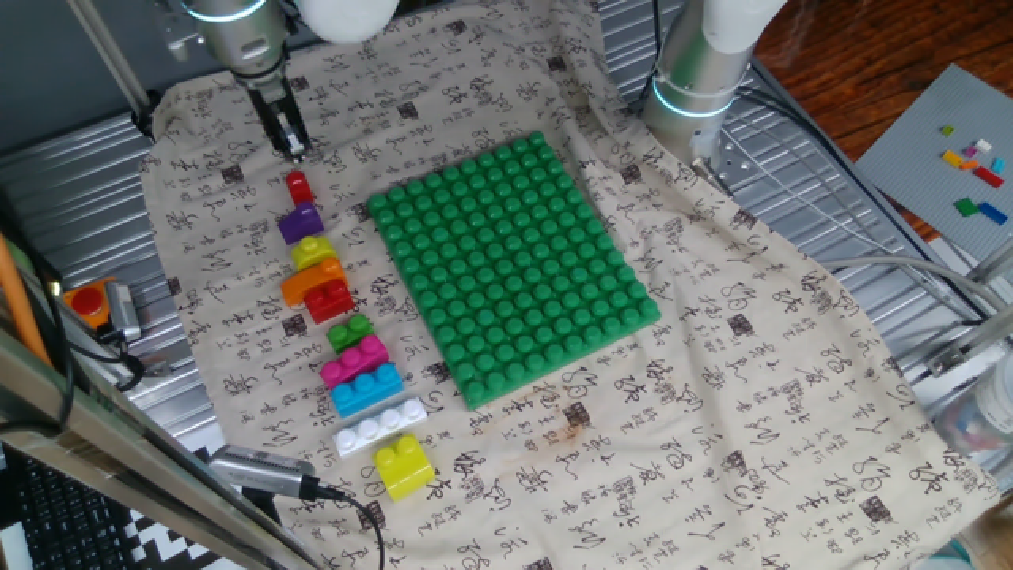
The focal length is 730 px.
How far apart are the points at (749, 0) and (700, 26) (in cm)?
7.2
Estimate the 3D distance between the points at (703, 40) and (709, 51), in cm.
1.9
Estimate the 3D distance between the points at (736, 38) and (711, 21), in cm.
5.3
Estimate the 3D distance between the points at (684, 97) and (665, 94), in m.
0.033
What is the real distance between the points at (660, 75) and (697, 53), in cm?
9.0
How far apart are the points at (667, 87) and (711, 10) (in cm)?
17.2
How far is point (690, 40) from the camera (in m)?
0.972
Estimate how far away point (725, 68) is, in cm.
99.6
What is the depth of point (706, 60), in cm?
98.3
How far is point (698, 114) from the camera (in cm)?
107.4
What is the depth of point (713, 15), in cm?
90.3
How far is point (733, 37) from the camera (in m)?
0.941
